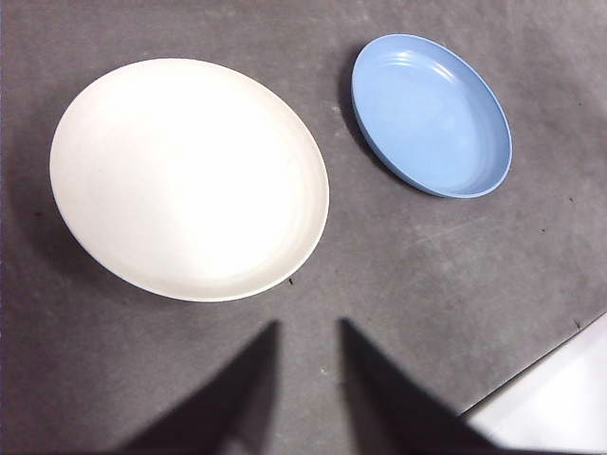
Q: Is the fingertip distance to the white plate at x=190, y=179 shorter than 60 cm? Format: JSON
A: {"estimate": true}
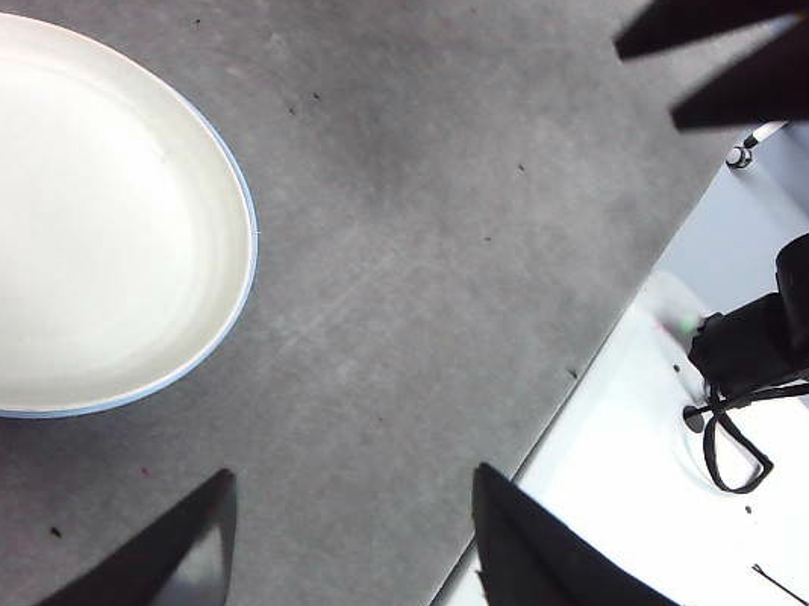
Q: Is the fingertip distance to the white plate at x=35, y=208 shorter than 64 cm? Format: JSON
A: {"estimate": true}
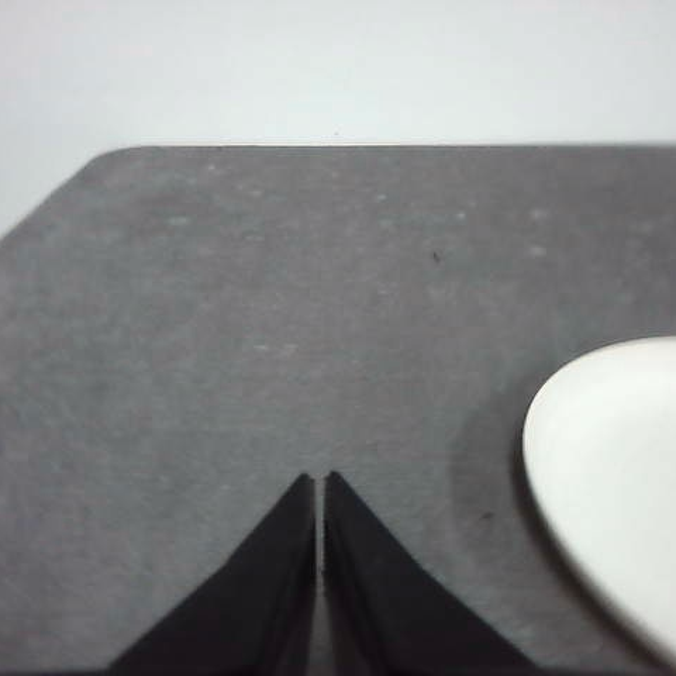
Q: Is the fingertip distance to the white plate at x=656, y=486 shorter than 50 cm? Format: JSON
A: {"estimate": true}
